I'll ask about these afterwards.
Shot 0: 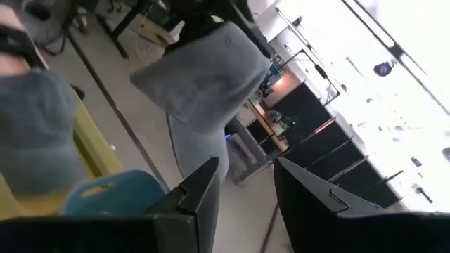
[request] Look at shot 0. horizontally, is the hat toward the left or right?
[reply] left
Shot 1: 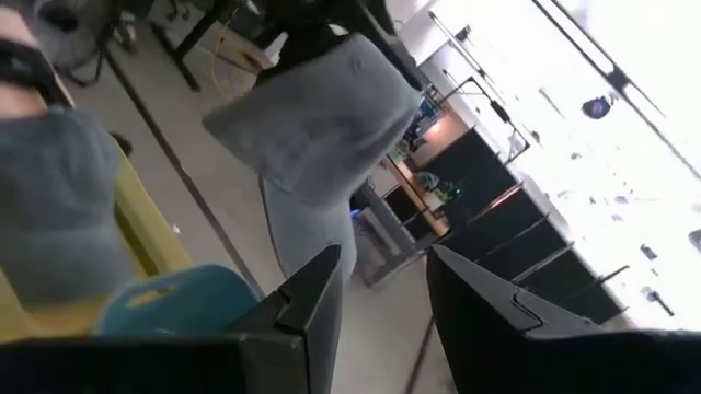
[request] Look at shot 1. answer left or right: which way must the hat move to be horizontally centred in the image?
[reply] right
